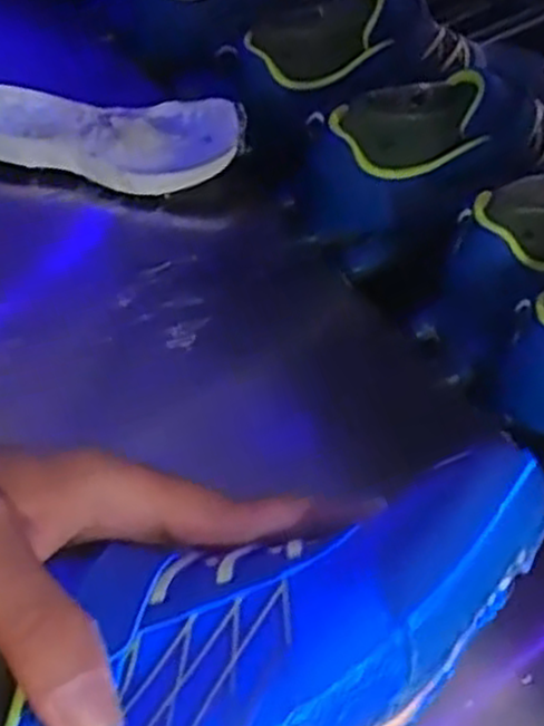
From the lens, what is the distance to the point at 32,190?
0.574 m

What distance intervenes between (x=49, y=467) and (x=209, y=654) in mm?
70

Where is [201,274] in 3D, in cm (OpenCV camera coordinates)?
(-4.3, -5.4, 52.7)

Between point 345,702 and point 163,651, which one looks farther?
point 163,651

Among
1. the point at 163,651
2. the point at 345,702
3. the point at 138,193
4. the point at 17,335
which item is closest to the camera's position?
the point at 345,702

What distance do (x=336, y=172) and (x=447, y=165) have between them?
0.230 ft

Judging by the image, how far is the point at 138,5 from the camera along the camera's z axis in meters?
0.686

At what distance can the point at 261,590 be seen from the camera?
236 millimetres

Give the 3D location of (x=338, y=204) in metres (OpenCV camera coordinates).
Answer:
(0.044, -0.105, 0.577)

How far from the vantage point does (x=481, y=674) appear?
0.395 m

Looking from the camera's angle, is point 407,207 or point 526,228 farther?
point 407,207

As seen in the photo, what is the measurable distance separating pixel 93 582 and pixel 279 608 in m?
0.056

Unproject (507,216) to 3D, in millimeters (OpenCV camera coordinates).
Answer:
(132, -82, 495)

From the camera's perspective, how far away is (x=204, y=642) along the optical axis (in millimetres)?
229

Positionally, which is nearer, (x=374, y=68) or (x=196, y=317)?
(x=196, y=317)

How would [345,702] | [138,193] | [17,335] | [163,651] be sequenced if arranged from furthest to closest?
1. [138,193]
2. [17,335]
3. [163,651]
4. [345,702]

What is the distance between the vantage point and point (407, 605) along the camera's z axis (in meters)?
0.217

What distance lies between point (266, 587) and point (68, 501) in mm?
63

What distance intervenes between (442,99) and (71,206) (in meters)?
0.246

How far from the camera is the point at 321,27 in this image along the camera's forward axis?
1.962ft

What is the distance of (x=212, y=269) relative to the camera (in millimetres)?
529

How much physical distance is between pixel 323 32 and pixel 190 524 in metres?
0.437

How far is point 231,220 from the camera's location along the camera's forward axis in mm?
586
